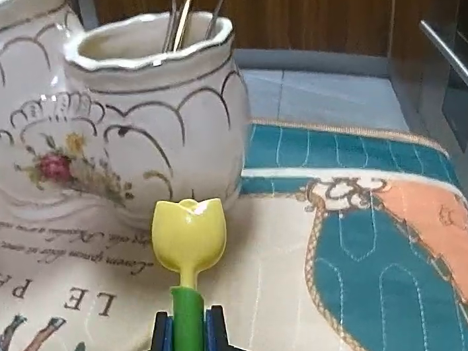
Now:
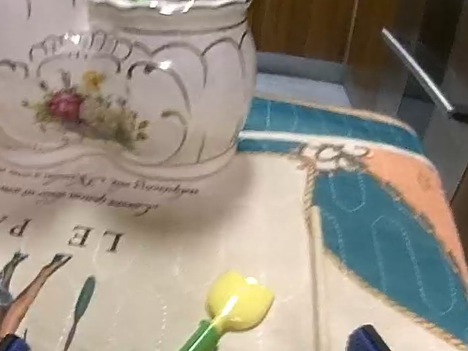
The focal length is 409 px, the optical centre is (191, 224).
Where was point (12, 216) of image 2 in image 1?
[15, 276]
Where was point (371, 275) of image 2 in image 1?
[371, 337]
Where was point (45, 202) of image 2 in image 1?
[47, 261]
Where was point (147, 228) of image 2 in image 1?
[139, 288]
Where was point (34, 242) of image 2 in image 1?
[33, 304]
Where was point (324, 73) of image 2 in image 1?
[368, 68]
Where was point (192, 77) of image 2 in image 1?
[168, 135]
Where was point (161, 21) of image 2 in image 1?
[129, 80]
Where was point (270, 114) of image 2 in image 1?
[281, 145]
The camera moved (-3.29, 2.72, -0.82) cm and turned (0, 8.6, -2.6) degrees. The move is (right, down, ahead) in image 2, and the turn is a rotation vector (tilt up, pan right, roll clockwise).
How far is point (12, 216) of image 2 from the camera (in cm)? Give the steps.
Same point in image 1: (15, 276)
Lens distortion: too large to triangulate
Depth by eye: about 19.6 cm
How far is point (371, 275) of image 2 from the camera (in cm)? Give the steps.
Same point in image 1: (371, 337)
Lens distortion: too large to triangulate
Depth by eye: about 17.3 cm
